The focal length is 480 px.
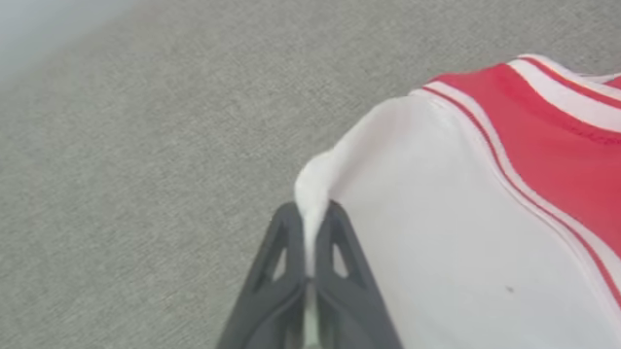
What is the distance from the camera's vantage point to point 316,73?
28.1 centimetres

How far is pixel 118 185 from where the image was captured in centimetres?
26.7

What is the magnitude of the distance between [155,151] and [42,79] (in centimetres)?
12.3

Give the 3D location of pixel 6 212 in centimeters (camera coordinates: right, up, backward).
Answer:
(-17.2, -2.2, -27.2)

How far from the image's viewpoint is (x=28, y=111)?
31.4 centimetres

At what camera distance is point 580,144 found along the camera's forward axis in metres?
0.217

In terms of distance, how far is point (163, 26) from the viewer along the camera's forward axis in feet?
1.087

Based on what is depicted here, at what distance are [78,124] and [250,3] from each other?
0.136 meters

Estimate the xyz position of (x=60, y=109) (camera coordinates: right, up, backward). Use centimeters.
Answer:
(-15.9, 4.1, -30.7)

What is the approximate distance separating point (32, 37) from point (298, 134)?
0.385 metres

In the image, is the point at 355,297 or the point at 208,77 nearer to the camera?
the point at 355,297

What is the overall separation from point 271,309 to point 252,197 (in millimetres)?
173

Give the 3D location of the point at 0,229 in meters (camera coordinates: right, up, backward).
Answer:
(-0.172, -0.031, -0.267)

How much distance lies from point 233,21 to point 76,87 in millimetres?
111

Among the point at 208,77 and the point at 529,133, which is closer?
the point at 529,133

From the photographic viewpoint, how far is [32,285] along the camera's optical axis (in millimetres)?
245

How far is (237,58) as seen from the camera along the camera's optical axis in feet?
0.980

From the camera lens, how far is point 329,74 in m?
0.278

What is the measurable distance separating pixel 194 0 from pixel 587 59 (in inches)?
10.16

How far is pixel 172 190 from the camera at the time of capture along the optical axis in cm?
25.8

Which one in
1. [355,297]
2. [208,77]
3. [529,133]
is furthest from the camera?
[208,77]

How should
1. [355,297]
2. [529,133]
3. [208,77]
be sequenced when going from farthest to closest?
[208,77], [529,133], [355,297]
